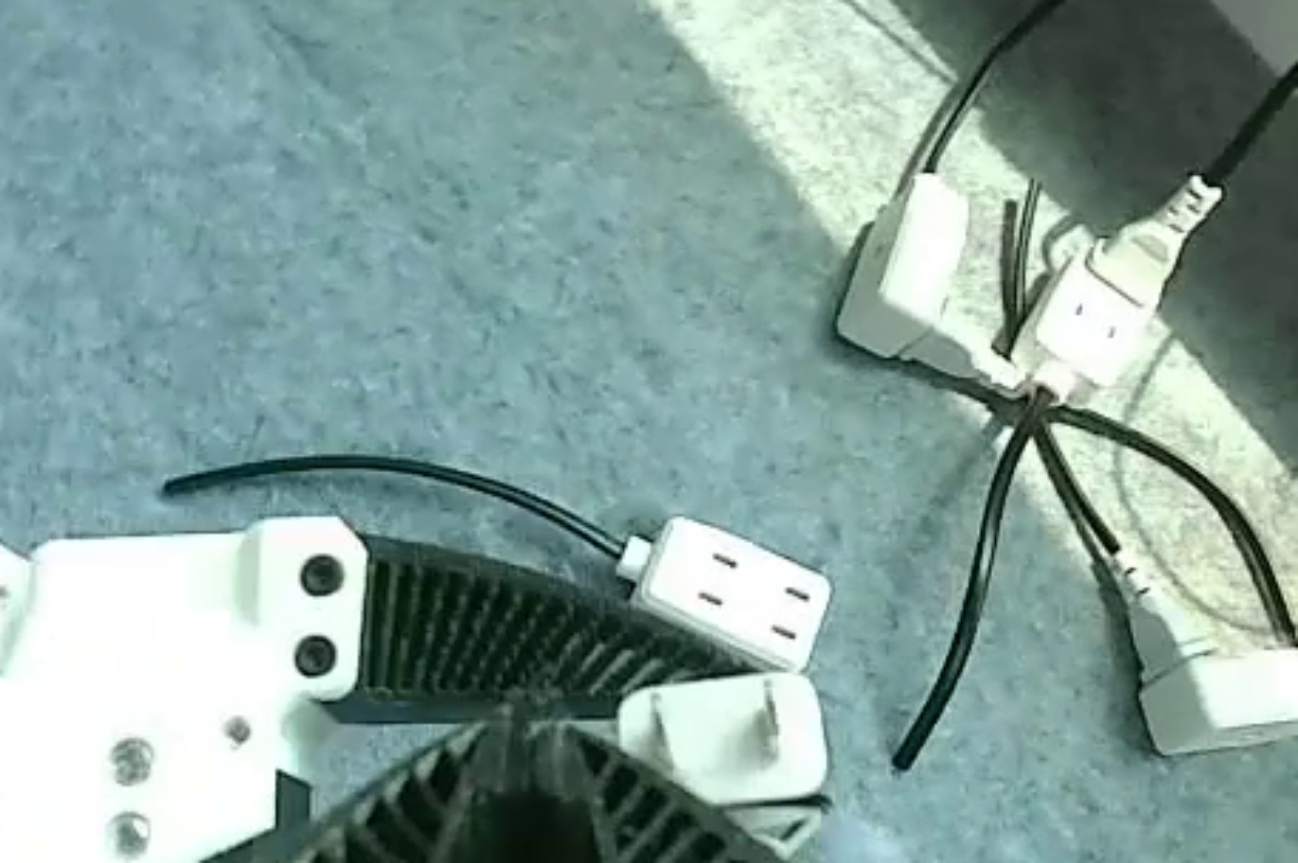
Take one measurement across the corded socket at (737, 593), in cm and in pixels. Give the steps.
True size ≈ 5.0 cm
Edges: (644, 551), (817, 630)
Size in pixels = √((817 - 644)² + (630 - 551)²) = 190 px
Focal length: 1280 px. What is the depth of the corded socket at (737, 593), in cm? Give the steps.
Distance from the camera = focal length · true size / size in pixels = 1280 · 5.0 / 190 = 33.7 cm
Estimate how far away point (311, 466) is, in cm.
34.8
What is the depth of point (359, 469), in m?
0.353
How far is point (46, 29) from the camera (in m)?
0.372
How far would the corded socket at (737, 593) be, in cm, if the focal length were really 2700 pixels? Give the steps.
Distance from the camera = focal length · true size / size in pixels = 2700 · 5.0 / 190 = 71.1 cm
